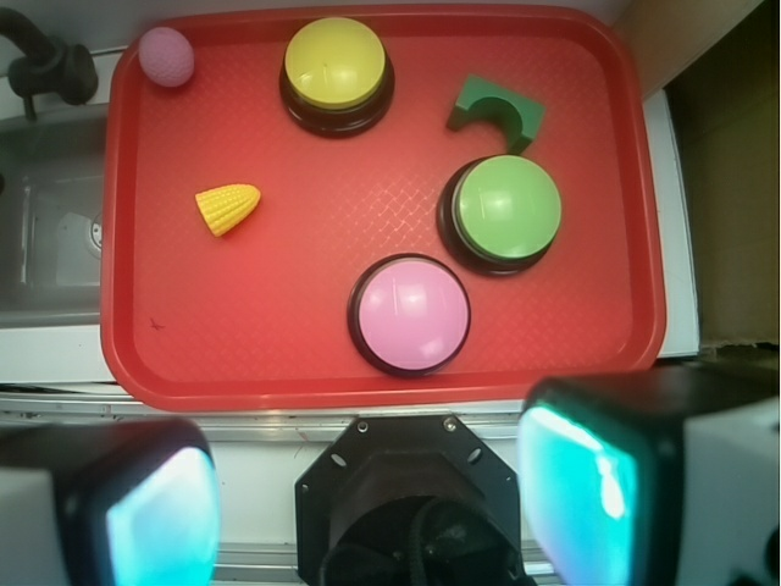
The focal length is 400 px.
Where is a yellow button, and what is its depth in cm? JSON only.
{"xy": [336, 70], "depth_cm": 28.1}
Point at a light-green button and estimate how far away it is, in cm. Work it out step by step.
Location: (504, 211)
Edge pixels: (471, 170), (547, 246)
Size in the image = sqrt((547 - 471)^2 + (246 - 170)^2) = 107 px
Actual size: about 7.4 cm
Distance from the camera = focal length * actual size / size in the image = 400 * 7.4 / 107 = 27.7 cm
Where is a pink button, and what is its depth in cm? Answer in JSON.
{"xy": [411, 314], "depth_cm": 26.5}
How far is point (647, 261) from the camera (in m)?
0.293
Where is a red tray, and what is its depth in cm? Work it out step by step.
Location: (305, 366)
Edge pixels: (104, 215), (651, 196)
Size in the image = sqrt((651 - 104)^2 + (215 - 196)^2) = 547 px
Actual size: about 41.2 cm
Distance from the camera = focal length * actual size / size in the image = 400 * 41.2 / 547 = 30.1 cm
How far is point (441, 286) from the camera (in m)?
0.267
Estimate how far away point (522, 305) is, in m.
0.302
